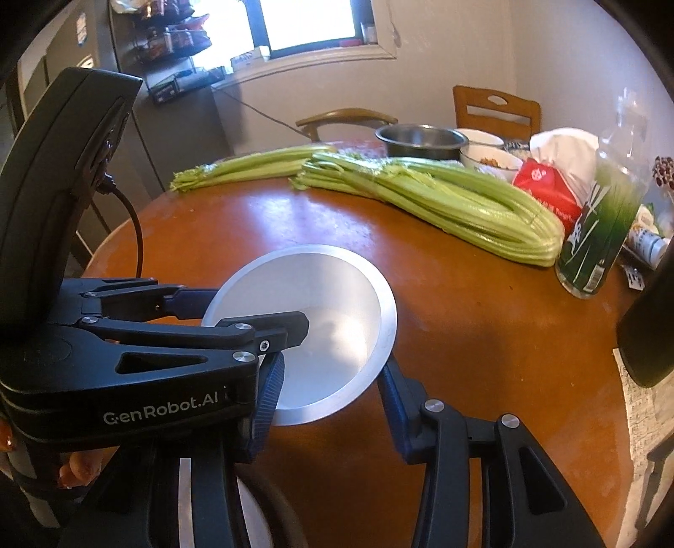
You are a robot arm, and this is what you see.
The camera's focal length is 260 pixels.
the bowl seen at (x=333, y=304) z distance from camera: 170 mm
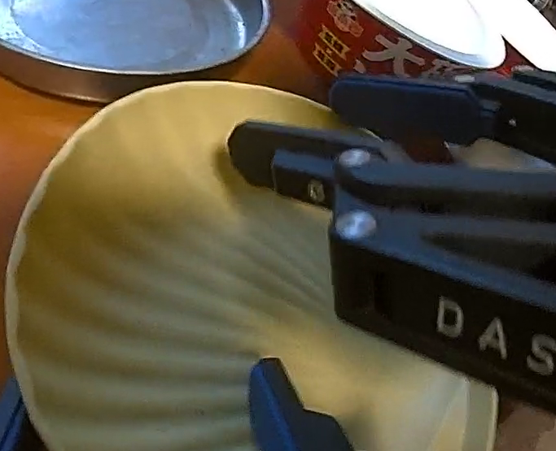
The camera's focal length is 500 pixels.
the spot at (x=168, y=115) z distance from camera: 138 mm
